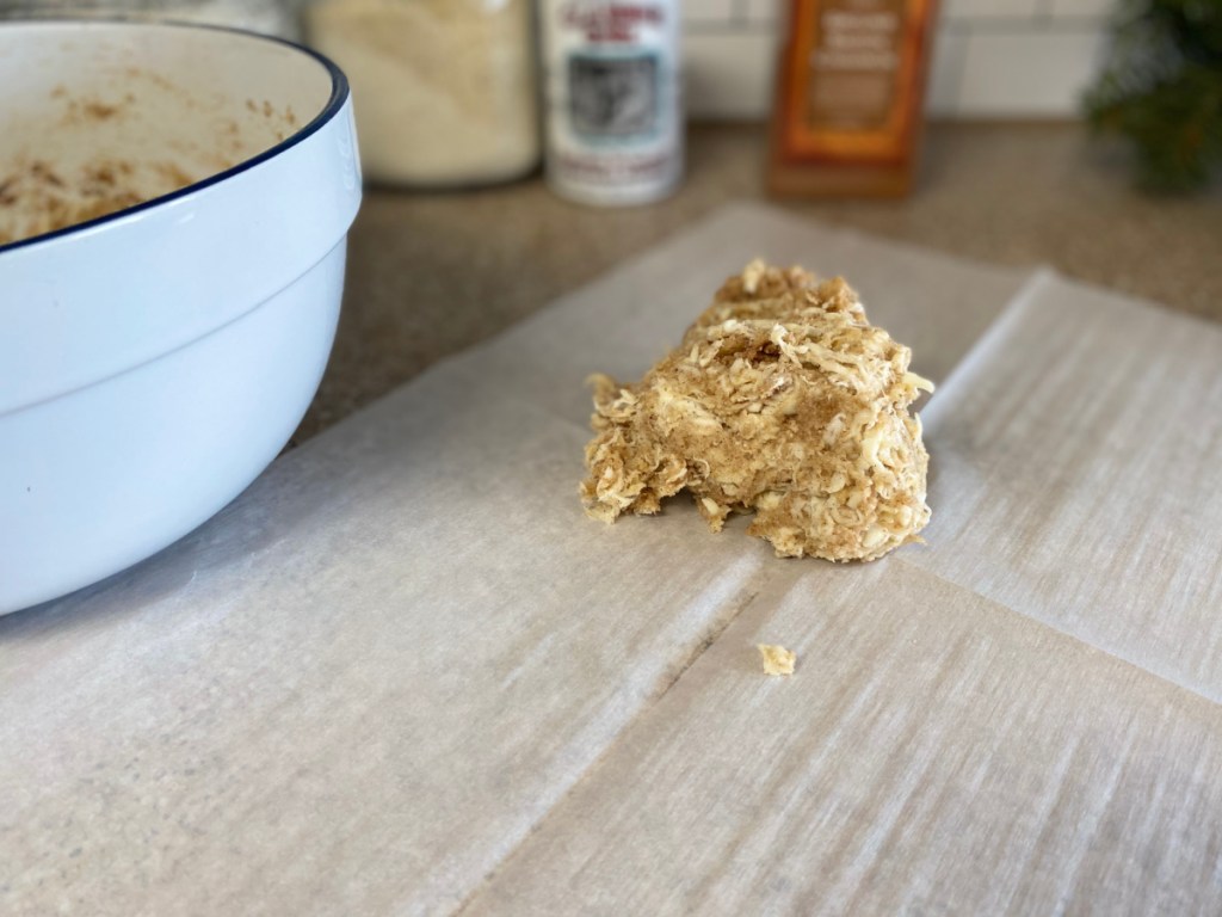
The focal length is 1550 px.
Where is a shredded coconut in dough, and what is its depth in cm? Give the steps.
Pixel: (771, 422)
Endpoints: (593, 417), (920, 429)
Size in the image = √((920 - 593)² + (429 - 417)²) = 327 px
True size ≈ 10.5 cm
Distance = focal length × true size / size in the image = 1550 × 10.5 / 327 = 49.8 cm
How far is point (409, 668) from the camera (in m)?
0.467
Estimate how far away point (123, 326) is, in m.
0.426
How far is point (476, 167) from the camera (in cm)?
73.4
